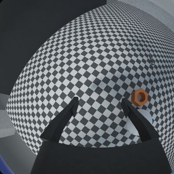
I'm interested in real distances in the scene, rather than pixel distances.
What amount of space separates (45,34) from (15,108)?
1.297 ft

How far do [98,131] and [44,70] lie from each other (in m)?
0.231

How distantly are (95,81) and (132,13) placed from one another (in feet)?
1.633

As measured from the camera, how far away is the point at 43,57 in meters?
0.235

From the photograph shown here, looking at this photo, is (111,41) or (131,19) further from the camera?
(131,19)

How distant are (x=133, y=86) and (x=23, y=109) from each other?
354 mm

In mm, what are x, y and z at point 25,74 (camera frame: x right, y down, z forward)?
(-234, -46, 231)

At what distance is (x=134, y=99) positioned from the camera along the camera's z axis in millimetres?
153

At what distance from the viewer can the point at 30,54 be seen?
0.335m

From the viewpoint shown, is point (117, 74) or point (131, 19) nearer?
point (117, 74)

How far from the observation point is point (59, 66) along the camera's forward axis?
0.216m

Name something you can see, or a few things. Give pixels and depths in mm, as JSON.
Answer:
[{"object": "bolt", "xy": [152, 63], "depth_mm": 177}, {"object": "nut", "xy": [143, 96], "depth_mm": 161}]

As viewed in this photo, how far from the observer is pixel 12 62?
0.842 ft

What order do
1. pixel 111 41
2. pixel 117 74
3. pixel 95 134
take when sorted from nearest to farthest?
pixel 95 134
pixel 117 74
pixel 111 41

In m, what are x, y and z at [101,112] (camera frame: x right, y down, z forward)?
(0.032, 0.060, 0.176)

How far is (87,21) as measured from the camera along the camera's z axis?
0.841 ft

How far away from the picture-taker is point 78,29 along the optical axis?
0.247m

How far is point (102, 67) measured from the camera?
0.655ft
